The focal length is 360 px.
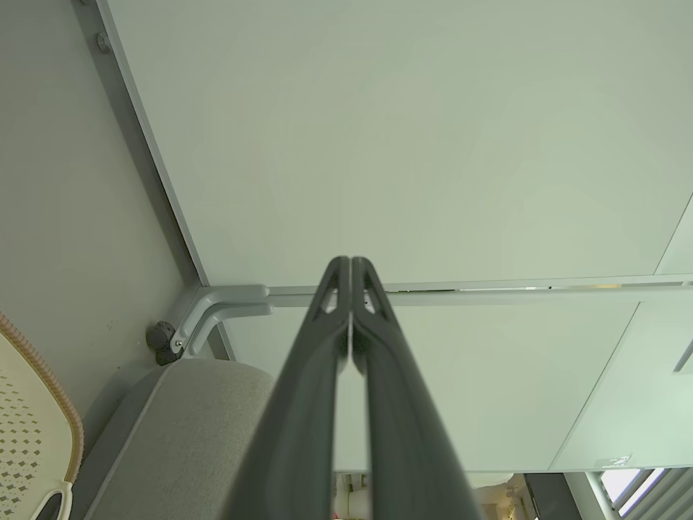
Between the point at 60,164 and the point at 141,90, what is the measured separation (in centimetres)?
20.4

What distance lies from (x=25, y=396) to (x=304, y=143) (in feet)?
1.899

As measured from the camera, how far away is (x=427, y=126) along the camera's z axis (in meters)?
0.675

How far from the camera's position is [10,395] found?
15.16 inches

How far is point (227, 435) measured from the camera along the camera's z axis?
1.901ft

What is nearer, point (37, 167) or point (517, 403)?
point (37, 167)

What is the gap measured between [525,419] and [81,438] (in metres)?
1.292

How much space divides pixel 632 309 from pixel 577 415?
49.3 cm

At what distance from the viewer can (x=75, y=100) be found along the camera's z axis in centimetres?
59.4

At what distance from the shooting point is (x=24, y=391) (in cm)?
38.4

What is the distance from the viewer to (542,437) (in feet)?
4.256

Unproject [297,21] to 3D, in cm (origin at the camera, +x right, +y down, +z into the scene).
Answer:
(-8.3, -40.5, 57.7)

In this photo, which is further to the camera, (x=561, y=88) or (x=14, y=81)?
(x=561, y=88)

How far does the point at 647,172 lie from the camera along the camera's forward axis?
0.710m

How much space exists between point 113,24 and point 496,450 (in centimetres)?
169.7

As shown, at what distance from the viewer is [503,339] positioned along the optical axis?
1.010 m

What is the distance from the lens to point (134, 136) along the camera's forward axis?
75.6 cm

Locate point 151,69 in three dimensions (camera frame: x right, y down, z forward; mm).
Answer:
(-362, -354, 626)

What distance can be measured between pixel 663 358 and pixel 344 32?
125.4 cm

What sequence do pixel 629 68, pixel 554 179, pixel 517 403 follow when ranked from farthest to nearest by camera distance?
pixel 517 403, pixel 554 179, pixel 629 68

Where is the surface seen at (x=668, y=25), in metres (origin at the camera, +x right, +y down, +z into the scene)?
(0.542, -0.394, 0.556)

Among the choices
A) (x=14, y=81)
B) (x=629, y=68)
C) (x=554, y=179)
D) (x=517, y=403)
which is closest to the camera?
(x=14, y=81)

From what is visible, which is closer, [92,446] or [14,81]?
[14,81]
